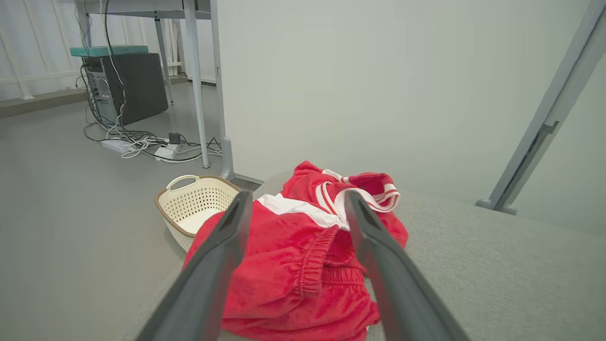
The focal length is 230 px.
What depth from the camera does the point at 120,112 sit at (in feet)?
4.789

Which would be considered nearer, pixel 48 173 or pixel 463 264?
pixel 463 264

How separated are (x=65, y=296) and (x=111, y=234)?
0.239m

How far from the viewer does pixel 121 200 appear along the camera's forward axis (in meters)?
0.951

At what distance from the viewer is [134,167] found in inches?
46.36

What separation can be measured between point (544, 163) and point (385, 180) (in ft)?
2.074

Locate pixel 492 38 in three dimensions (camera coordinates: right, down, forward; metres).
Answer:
(0.459, -0.348, 0.537)

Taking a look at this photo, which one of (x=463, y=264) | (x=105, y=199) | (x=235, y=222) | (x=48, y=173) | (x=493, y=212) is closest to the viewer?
(x=235, y=222)

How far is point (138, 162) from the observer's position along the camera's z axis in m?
1.222

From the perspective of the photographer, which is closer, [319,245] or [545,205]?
[319,245]

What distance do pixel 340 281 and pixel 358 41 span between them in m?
0.652

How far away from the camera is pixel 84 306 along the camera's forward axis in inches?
22.76

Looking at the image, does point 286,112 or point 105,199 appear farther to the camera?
point 105,199

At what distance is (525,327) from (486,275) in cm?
6.4

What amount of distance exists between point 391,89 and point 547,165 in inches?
18.70

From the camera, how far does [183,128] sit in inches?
65.43

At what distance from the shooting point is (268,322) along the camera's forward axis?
186 millimetres

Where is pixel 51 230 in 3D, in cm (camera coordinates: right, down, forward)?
(-89.2, 17.4, 77.6)

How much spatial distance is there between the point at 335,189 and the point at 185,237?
52.6cm

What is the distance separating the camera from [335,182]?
1.012 ft

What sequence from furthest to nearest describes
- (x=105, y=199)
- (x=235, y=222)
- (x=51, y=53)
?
(x=51, y=53), (x=105, y=199), (x=235, y=222)

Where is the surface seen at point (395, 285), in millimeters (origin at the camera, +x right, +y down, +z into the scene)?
(25, 28, 63)

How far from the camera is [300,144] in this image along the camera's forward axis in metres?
0.851
